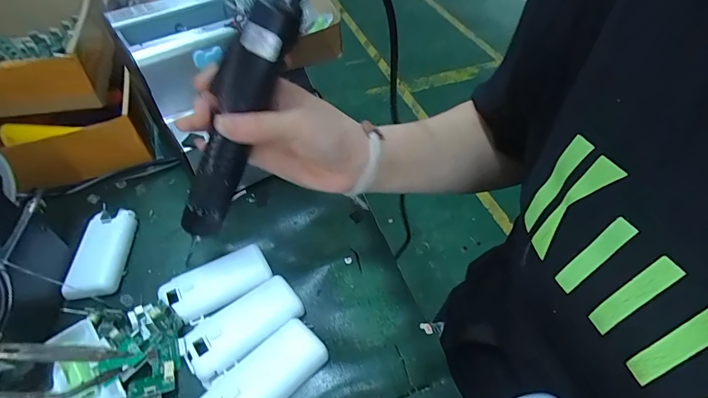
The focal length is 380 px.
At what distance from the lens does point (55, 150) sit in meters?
0.399

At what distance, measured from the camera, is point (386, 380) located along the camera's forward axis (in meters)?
0.282

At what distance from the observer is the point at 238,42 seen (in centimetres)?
25.8

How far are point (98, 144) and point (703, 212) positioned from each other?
19.97 inches

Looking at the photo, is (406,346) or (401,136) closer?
(406,346)

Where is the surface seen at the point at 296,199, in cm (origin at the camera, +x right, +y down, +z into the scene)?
(-6.3, 0.1, 40.9)

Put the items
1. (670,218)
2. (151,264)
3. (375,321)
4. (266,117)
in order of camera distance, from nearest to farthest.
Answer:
(670,218) < (266,117) < (375,321) < (151,264)

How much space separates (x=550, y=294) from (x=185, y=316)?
0.275m

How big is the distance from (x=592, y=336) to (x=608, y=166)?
0.302ft

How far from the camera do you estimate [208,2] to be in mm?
402

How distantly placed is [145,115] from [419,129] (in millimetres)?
363

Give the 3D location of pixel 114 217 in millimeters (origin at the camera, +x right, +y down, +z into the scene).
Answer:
(-238, 18, 374)

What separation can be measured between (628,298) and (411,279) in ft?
3.193

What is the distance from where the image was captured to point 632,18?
0.620 feet

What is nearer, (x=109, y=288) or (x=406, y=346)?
(x=406, y=346)

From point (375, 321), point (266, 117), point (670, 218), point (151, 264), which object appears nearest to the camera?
point (670, 218)

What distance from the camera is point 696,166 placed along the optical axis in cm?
17.2

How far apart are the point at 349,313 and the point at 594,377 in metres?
0.179

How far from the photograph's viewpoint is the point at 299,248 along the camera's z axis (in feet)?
1.224

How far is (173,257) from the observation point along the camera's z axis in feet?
1.171

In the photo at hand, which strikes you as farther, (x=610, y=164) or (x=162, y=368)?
(x=162, y=368)

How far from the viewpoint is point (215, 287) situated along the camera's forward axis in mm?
326

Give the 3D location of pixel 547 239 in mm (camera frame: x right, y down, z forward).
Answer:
(118, 25, 229)
